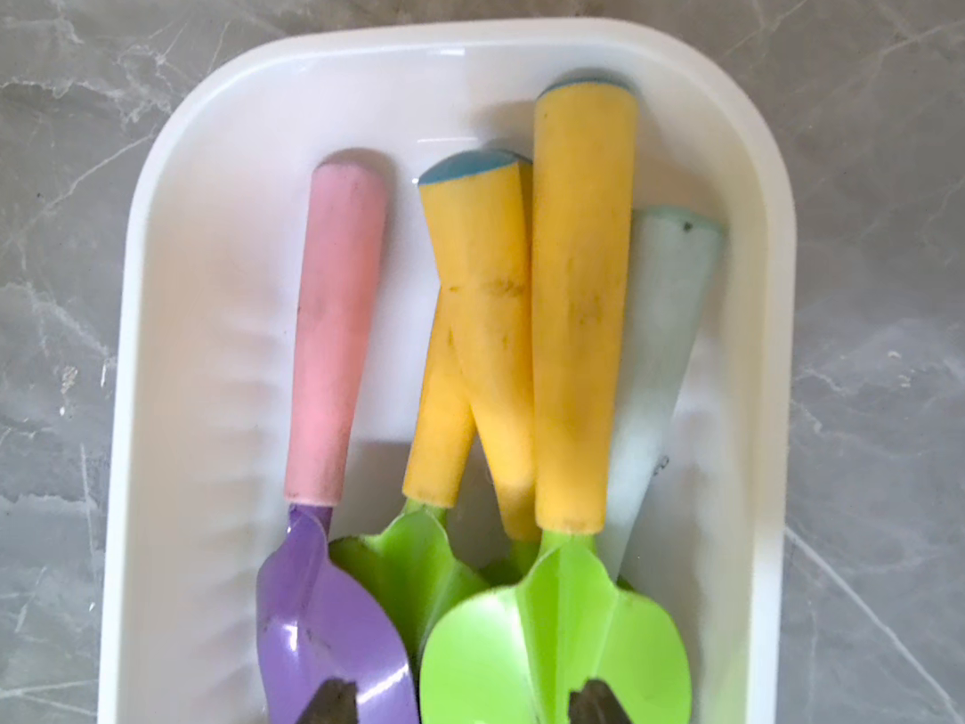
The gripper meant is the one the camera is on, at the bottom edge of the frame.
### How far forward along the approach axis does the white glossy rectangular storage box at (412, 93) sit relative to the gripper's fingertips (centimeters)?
Estimated 11.6 cm.

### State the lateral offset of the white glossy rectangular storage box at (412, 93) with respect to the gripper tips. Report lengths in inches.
It's 0.5 in to the left.

